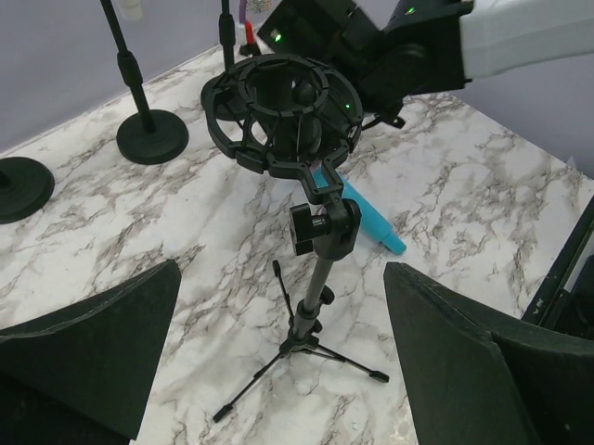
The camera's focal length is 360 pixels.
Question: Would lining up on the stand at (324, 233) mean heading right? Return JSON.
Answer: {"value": true}

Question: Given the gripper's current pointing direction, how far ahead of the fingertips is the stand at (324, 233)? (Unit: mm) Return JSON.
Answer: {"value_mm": 28}

